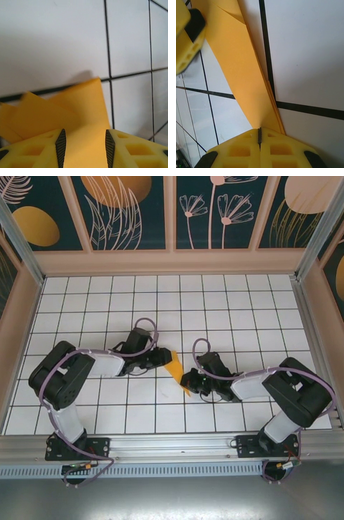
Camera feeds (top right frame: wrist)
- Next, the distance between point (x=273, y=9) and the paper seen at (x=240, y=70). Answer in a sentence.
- Taking depth into account, point (x=273, y=9) and the paper seen at (x=240, y=70) are 4.4 cm apart.
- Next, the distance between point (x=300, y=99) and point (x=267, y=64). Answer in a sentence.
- Taking depth into account, point (x=300, y=99) and point (x=267, y=64) are 2.7 cm apart.
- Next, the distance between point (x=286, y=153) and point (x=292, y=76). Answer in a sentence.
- Taking depth into account, point (x=286, y=153) and point (x=292, y=76) are 4.0 cm apart.
